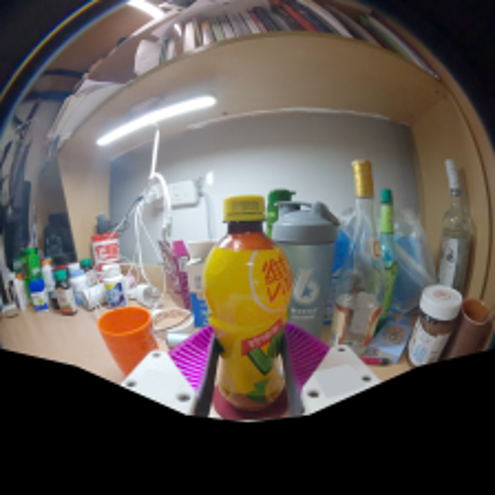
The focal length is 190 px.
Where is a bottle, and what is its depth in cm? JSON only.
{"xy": [248, 279], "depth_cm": 9.1}
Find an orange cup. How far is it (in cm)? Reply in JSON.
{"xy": [138, 341], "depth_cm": 16.8}
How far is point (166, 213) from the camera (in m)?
0.333
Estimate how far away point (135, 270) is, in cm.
55.3
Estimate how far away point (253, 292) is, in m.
0.091
